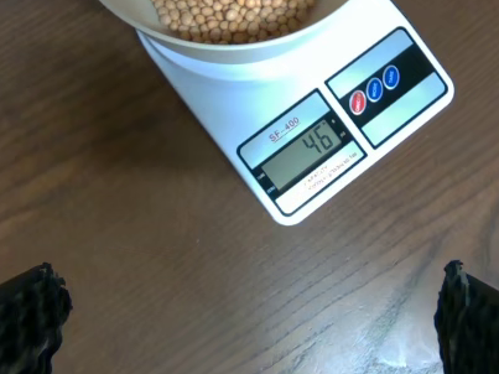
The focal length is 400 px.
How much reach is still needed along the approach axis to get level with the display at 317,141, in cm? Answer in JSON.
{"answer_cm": 16.5}
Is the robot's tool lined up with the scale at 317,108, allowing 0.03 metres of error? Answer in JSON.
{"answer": false}
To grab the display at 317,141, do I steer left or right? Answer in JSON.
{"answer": "right"}
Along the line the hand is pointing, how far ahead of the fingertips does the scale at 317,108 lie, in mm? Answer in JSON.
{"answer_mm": 176}
